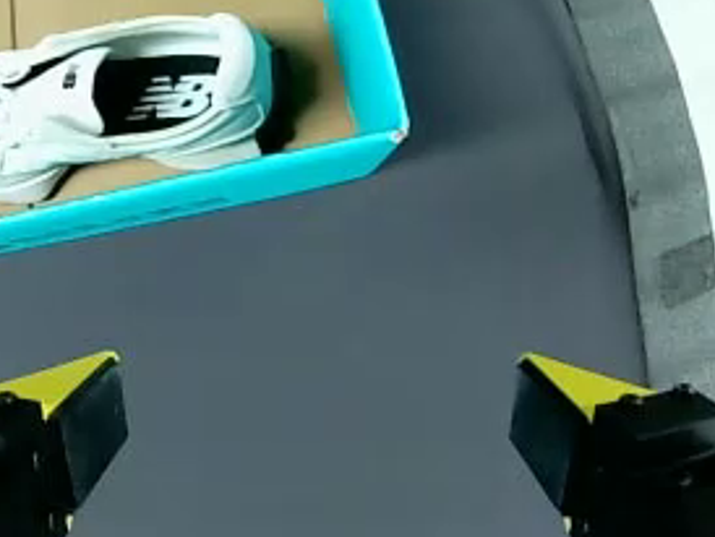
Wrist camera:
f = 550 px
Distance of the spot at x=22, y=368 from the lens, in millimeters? 374 mm
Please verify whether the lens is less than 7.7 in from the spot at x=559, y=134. no
